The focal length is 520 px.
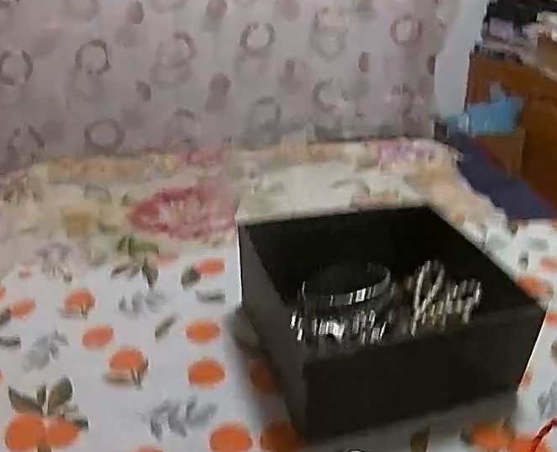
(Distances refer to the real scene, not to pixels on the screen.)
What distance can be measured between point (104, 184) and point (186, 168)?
222mm

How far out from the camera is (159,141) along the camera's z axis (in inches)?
82.67

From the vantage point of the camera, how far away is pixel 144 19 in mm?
1873

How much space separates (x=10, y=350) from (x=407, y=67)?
84.14 inches

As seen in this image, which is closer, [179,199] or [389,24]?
[179,199]

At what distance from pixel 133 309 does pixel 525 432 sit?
0.814ft

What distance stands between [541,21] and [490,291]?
190.5 cm

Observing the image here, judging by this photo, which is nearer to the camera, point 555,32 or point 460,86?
point 555,32

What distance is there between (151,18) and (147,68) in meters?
0.206

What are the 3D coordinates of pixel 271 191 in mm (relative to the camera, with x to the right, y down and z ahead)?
(-17, -82, 1231)

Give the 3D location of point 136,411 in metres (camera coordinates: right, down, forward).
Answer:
(-0.075, 0.091, 0.247)

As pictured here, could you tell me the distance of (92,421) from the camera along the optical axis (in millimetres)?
241

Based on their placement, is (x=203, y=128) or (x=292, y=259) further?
(x=203, y=128)

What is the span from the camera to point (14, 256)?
3.019 ft

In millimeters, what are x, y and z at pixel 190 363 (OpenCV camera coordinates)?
(-50, 75, 279)

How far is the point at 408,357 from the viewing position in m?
0.213

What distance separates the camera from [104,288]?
1.157 ft

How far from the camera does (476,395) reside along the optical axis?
24.3cm

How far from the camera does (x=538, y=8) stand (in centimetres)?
189.7

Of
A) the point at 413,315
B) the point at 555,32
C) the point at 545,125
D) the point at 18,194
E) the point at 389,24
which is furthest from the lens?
the point at 389,24

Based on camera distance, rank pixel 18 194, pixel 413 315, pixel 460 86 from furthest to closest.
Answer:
pixel 460 86 > pixel 18 194 > pixel 413 315

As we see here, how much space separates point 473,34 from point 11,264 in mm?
2115

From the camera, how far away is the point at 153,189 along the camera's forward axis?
4.161 ft
